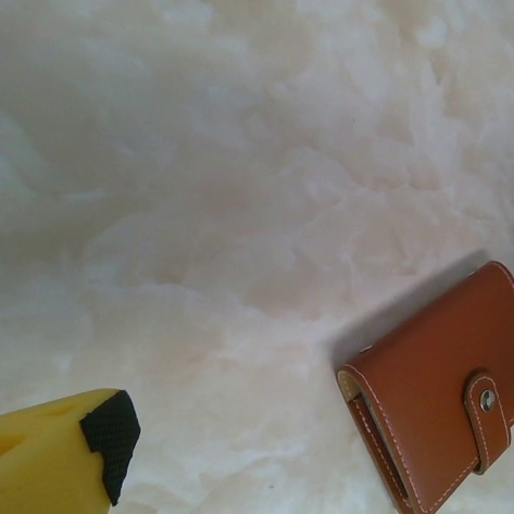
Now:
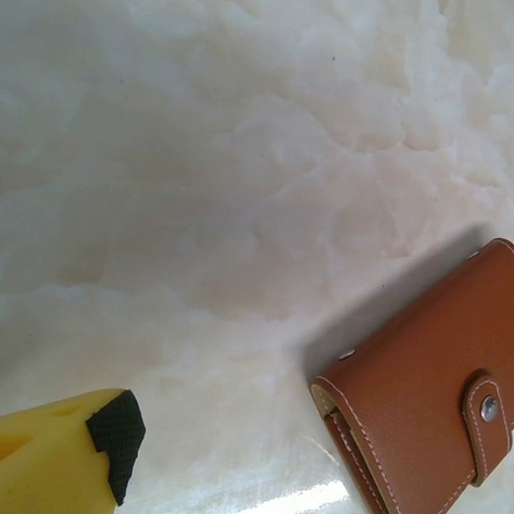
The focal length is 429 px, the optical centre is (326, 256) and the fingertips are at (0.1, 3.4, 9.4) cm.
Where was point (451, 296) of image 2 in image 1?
[451, 304]
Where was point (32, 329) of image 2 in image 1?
[135, 315]
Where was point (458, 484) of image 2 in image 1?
[463, 468]
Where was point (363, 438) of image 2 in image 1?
[380, 414]
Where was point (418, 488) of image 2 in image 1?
[428, 464]
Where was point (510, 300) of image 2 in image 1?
[502, 311]
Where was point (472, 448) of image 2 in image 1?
[474, 435]
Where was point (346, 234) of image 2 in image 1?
[364, 254]
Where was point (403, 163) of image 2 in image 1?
[410, 200]
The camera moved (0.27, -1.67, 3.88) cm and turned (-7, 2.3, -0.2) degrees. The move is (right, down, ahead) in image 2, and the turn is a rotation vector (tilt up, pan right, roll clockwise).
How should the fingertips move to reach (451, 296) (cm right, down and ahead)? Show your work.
Match in image 1: (451, 304)
Lens distortion: small
Corrected for the turn = (451, 304) rotated by (7, -2.3, 0.2) degrees = (432, 252)
Shift in y = 252 − 296 = -44 px
Pixels from centre = 252 − 256 = -4 px
Depth = (focal length × move down − pixels from centre × move ahead) / shift = (429 × (-1.67) − (-4) × 3.88) / (-44) = (-716.43 − (-15.52)) / (-44) = -700.91 / (-44) = 15.9 cm
Right of the camera = (x − centre x) × depth / focal length = (451 − 326) × 15.9 / 429 = 4.6 cm
Down from the camera = (y − centre y) × depth / focal length = (296 − 256) × 15.9 / 429 = 1.5 cm
Offset = (right, down, depth) − fingertips = (4.6, 1.5, 15.9) − (0.1, 3.4, 9.4) = (4.5, -1.9, 6.5) cm
Between the fingers? no
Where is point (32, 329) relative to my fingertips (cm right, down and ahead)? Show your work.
Match in image 1: (135, 315)
Lens distortion: small
Corrected for the turn = (135, 315) rotated by (7, -2.3, 0.2) degrees = (116, 262)
Shift in x = 116 − 32 = 84 px
Pixels from centre = 116 − 326 = -210 px
Depth = (focal length × move right − pixels from centre × move ahead) / shift = (429 × 0.27 − (-210) × 3.88) / 84 = (115.83 − (-814.8)) / 84 = 930.63 / 84 = 11.1 cm
Right of the camera = (x − centre x) × depth / focal length = (32 − 326) × 11.1 / 429 = -7.6 cm
Down from the camera = (y − centre y) × depth / focal length = (329 − 256) × 11.1 / 429 = 1.9 cm
Offset = (right, down, depth) − fingertips = (-7.6, 1.9, 11.1) − (0.1, 3.4, 9.4) = (-7.7, -1.5, 1.7) cm
Between the fingers? no
